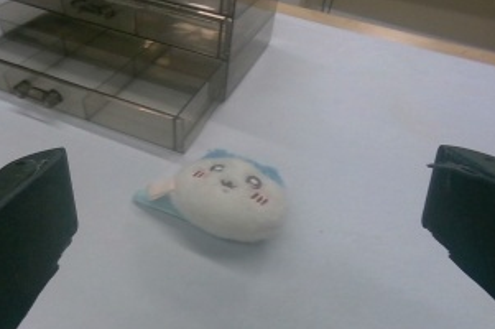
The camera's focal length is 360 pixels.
| width (the small plush toy @ (222, 194)) | 4.4 centimeters. |
| camera range to the small handle @ (48, 97) | 25.2 centimeters. |
| the small plush toy @ (222, 194) measured length | 6.2 centimeters. |
